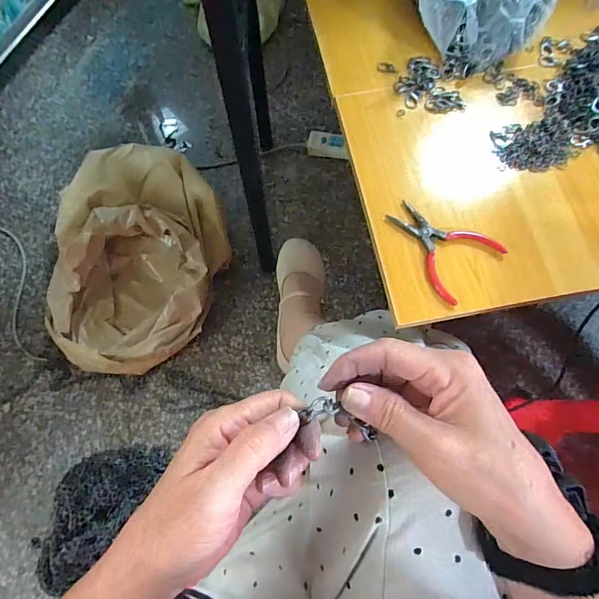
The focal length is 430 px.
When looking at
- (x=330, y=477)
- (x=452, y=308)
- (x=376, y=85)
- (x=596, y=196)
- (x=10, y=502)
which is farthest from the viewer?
(x=10, y=502)

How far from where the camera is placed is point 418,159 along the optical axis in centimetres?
49.1

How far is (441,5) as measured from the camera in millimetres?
476

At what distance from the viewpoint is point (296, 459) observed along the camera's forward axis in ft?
0.755

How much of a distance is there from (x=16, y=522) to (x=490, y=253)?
3.134 ft

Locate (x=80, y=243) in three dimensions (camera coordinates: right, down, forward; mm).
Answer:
(-444, -113, 869)

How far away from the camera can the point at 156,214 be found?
2.846 ft

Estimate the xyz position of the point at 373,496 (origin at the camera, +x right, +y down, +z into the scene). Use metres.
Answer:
(0.048, 0.128, 0.277)

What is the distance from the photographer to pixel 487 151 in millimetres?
493

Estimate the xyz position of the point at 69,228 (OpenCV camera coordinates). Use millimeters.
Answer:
(-486, -151, 904)

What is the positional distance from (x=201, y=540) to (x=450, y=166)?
1.465ft

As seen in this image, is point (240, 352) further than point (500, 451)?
Yes

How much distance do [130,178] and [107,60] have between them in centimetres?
56.1

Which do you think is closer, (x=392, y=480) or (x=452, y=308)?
(x=392, y=480)

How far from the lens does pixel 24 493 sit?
83.6 cm

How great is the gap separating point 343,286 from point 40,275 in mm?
700

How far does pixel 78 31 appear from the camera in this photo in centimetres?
127.8

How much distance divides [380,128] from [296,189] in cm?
58.5

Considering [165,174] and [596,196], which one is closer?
[596,196]

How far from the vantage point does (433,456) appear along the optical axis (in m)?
0.214

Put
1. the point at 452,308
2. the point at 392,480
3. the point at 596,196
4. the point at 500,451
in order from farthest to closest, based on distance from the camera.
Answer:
1. the point at 596,196
2. the point at 452,308
3. the point at 392,480
4. the point at 500,451

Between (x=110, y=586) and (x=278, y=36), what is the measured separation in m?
1.368

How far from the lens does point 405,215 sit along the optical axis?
459mm
